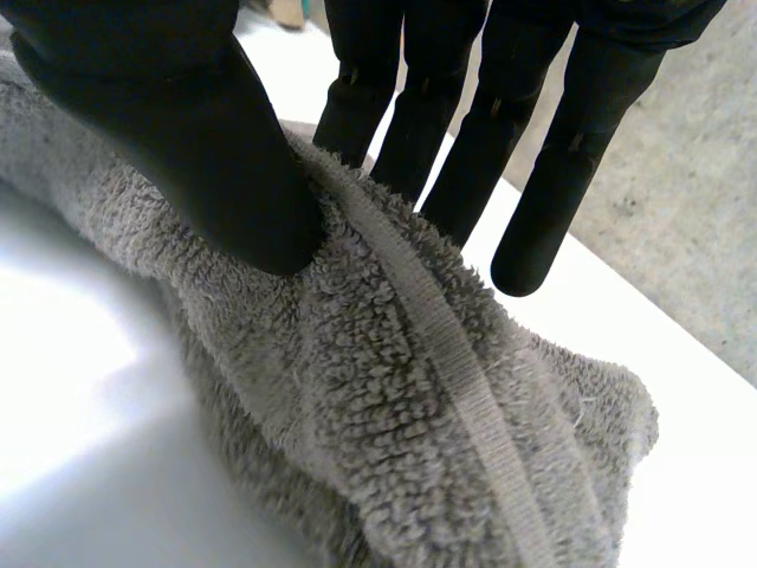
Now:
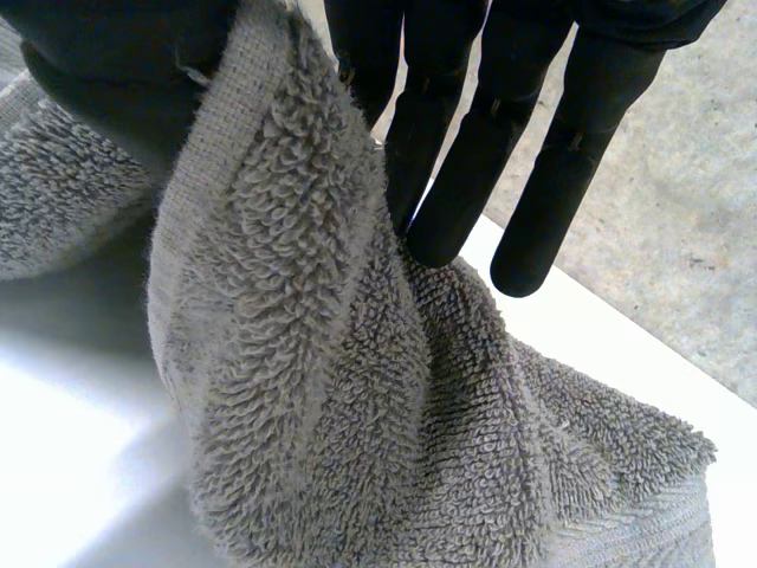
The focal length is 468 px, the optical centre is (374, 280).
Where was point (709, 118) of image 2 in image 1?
out of view
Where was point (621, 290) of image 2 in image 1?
[708, 321]
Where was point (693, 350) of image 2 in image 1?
out of view
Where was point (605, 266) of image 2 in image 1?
[692, 293]
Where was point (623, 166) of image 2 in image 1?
[730, 182]
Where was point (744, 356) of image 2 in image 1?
out of view
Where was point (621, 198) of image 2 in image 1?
[722, 218]
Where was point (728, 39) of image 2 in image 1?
out of view
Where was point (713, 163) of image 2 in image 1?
out of view
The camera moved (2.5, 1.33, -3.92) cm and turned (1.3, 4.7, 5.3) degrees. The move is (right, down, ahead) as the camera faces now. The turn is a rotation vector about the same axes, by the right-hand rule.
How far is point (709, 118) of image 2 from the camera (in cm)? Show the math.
Same point in image 1: out of view, so can't triangulate
Estimated depth: about 53.6 cm
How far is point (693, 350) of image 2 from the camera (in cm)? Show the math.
Same point in image 1: out of view, so can't triangulate
Estimated depth: about 59.4 cm
